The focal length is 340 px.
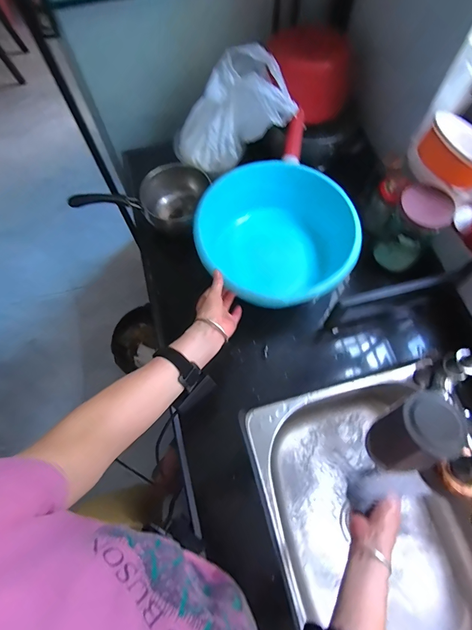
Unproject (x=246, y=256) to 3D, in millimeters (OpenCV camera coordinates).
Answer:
(25, -135, 773)

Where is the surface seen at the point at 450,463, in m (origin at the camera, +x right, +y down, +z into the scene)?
(0.225, 0.156, 0.354)

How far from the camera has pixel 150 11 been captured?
70.5 cm

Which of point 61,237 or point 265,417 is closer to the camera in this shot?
point 265,417

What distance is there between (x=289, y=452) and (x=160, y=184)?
0.69 metres

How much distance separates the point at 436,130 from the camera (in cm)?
59.1

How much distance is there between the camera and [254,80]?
2.061ft

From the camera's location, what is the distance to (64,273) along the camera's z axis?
1.70m

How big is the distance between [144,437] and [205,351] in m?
0.33

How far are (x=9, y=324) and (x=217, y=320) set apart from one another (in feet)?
4.97

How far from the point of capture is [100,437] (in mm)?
378

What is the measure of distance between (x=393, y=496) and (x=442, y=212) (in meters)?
0.49

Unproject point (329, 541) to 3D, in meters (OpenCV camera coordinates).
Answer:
(0.203, 0.492, 0.734)

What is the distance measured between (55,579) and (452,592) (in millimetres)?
794

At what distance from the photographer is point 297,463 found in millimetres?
779

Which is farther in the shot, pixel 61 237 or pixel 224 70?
pixel 61 237

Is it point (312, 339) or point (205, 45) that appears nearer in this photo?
point (312, 339)

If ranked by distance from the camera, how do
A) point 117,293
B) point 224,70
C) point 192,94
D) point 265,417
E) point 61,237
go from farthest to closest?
point 61,237 → point 117,293 → point 192,94 → point 224,70 → point 265,417

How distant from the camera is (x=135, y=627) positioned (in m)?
0.23

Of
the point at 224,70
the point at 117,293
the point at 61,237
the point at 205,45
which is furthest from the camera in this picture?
the point at 61,237

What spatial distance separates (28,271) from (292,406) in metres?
1.58

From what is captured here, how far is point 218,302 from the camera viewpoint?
0.54m

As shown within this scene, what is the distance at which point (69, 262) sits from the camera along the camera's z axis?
171.3cm
